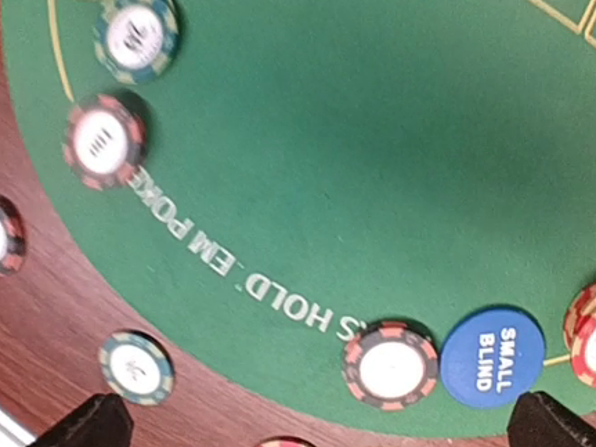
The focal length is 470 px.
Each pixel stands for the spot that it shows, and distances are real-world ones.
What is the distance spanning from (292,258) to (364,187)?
4.2cm

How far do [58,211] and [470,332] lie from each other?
0.648 ft

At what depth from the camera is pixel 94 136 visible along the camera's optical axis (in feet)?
0.62

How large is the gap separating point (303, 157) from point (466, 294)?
0.09 meters

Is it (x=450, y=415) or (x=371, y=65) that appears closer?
(x=371, y=65)

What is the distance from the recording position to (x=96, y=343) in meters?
0.22

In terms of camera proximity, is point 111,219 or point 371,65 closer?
point 371,65

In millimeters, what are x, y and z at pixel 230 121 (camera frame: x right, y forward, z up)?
(-28, 190, 42)

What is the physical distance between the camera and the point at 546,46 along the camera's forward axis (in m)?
0.17

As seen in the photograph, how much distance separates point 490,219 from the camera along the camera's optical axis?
0.18 m

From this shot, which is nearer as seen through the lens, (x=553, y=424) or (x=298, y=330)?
(x=553, y=424)

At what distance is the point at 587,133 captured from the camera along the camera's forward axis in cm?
17.0

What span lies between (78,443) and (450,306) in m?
0.15

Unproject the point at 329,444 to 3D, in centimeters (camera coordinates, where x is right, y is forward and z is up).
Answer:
(1.5, 21.1, -10.8)

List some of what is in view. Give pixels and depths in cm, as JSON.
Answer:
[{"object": "black-red striped chip", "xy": [390, 364], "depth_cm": 19.2}]

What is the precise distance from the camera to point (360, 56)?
17.8cm

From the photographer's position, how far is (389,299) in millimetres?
193

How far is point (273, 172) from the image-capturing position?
0.626 ft
